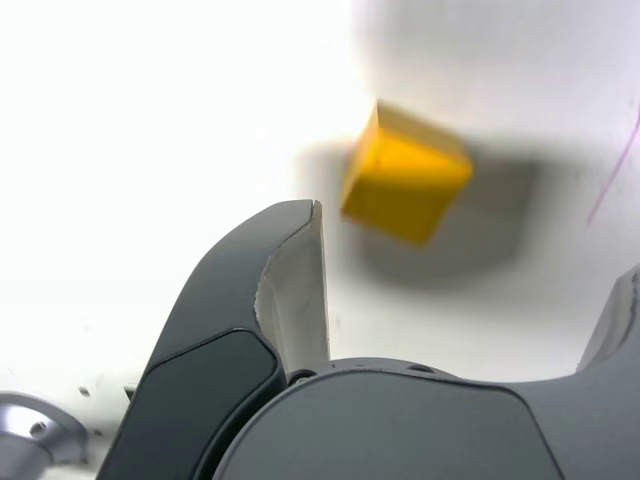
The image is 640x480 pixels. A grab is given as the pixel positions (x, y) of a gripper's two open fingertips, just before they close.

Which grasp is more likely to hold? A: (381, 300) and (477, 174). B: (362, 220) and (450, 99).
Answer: B

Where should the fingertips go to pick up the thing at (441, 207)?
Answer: [[336, 202], [476, 124]]

